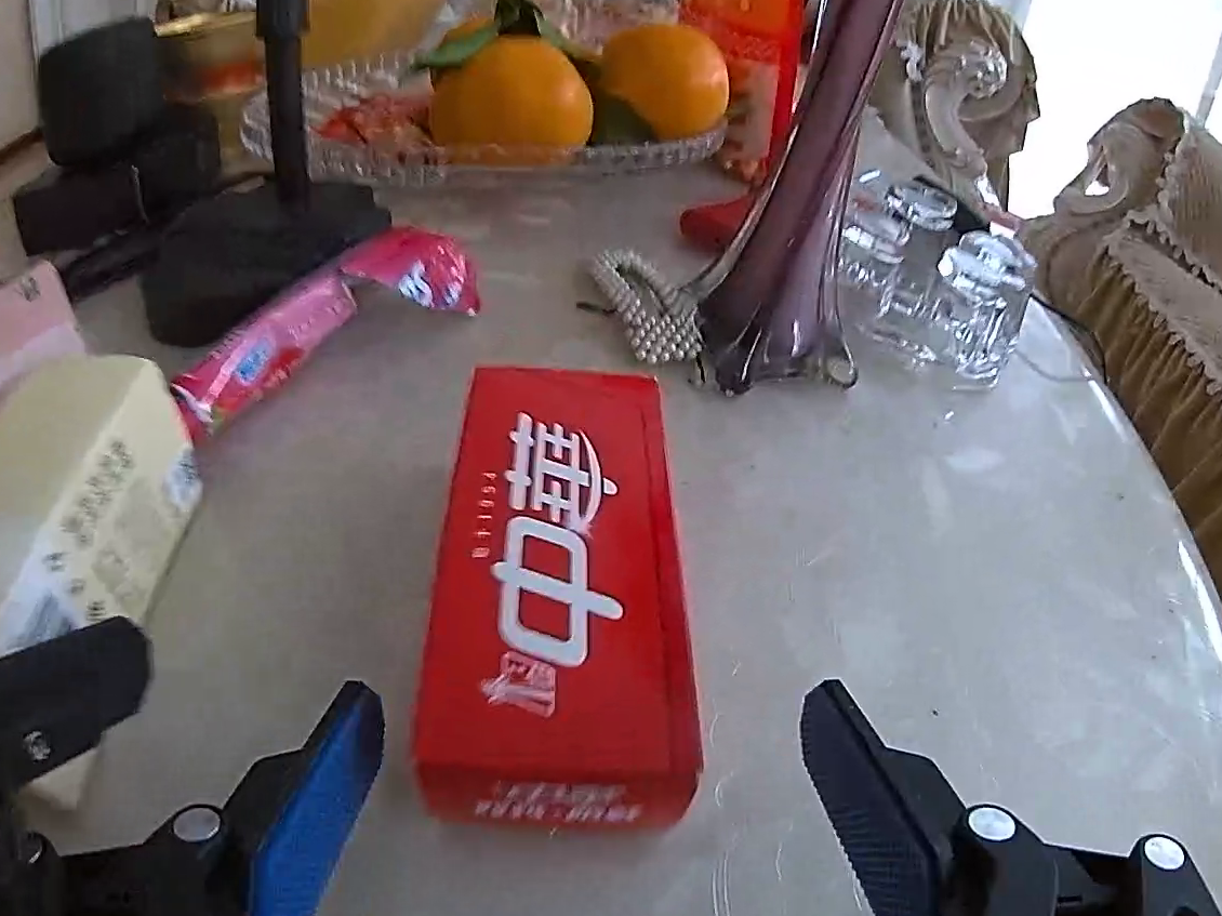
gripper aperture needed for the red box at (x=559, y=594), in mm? 44 millimetres
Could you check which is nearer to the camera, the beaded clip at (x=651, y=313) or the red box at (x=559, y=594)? the red box
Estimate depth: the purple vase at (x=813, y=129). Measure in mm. 172 millimetres
